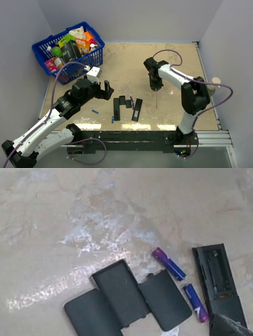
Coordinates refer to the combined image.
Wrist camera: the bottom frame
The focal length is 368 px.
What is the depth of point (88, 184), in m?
0.395
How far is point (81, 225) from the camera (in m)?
0.380
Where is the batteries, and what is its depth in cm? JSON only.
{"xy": [168, 262], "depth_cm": 38.7}
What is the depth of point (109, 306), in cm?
36.0
